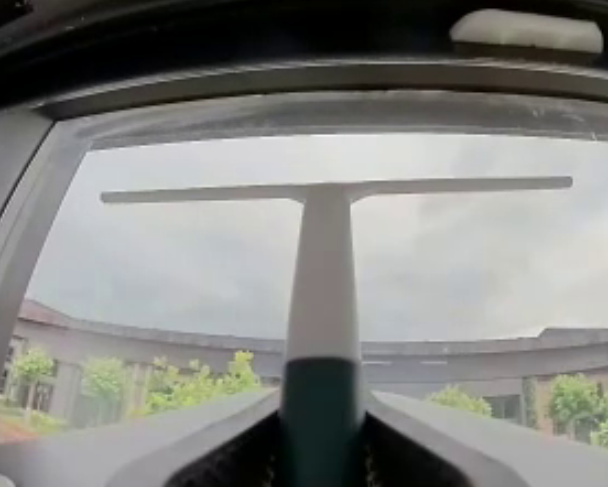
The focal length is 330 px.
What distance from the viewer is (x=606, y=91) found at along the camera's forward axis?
17.8 cm

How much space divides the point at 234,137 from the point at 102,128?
129 millimetres

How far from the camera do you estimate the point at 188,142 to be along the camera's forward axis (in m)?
0.238

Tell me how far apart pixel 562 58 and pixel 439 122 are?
9.7cm

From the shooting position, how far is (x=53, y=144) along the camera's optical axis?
0.263 m

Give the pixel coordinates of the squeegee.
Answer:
(322, 254)

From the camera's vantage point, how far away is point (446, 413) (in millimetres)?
83

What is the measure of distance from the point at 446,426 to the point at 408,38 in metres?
0.149

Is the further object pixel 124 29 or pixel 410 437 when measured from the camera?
pixel 124 29

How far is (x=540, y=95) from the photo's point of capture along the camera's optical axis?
0.200m

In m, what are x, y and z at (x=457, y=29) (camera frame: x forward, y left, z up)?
(0.123, -0.067, 0.095)

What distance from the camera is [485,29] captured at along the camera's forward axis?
0.118 meters

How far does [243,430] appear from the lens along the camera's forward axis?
7.9 cm

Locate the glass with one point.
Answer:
(606, 250)

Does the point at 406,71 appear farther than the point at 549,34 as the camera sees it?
Yes

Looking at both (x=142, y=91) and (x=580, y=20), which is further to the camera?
(x=142, y=91)

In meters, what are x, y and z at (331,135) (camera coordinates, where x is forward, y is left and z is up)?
(0.216, -0.018, 0.073)

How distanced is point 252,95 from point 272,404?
218 mm

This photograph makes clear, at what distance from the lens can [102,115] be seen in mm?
261
